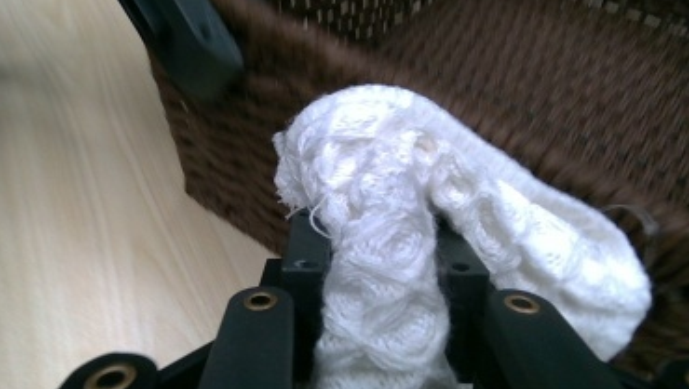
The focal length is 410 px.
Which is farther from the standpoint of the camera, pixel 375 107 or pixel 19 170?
pixel 19 170

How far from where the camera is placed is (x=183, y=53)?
4.18 inches

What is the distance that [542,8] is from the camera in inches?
14.91

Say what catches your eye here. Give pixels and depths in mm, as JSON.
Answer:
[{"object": "white knitted cloth", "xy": [380, 214], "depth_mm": 76}]

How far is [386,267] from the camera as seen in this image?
71 millimetres

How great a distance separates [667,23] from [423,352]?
451mm

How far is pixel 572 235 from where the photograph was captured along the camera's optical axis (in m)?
0.077

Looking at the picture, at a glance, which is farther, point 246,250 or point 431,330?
point 246,250

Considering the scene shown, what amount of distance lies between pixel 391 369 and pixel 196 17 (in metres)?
0.093

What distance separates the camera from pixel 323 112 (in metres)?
0.084

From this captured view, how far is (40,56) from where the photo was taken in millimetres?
266

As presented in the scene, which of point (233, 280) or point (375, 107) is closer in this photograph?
point (375, 107)

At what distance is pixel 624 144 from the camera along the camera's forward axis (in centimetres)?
27.6

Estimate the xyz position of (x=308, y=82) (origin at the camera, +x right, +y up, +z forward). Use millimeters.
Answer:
(-10, 29, 106)

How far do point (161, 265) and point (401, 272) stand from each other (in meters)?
0.152

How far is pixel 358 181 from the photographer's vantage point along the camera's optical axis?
0.080 meters

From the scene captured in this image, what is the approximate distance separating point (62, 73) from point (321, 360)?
0.927 ft

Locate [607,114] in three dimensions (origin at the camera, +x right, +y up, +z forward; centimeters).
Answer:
(18.6, 5.7, 29.5)
